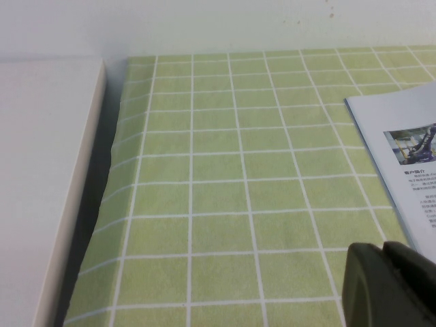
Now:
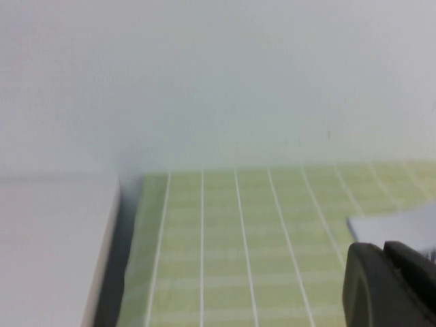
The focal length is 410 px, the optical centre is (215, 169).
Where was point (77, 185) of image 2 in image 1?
[57, 66]
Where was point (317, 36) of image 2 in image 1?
out of view
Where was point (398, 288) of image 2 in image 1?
on the gripper
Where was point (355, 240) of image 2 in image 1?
[353, 118]
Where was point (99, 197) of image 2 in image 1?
[81, 77]
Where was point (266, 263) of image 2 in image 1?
[259, 139]
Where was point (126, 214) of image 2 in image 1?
[112, 100]
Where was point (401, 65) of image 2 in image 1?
out of view
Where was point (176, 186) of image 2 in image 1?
[164, 67]
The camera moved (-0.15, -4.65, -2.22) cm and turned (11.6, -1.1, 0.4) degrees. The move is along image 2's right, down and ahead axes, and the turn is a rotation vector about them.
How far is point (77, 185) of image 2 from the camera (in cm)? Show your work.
Same point in image 1: (57, 66)
Lens distortion: small
With the camera's turn undone = (57, 66) rotated by (-11.6, 1.1, -0.4) degrees = (70, 153)
Disparity in y = 153 - 185 = -32 px
Pixels from centre = 153 - 169 = -16 px
Depth = (focal length * move down - pixels from centre * move ahead) / disparity = (410 * (-4.65) - (-16) * (-2.22)) / (-32) = (-1906.5 - 35.52) / (-32) = -1942.02 / (-32) = 60.7 cm
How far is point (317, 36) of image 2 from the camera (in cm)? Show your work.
Same point in image 1: out of view, so can't triangulate
Depth ~ 54.1 cm
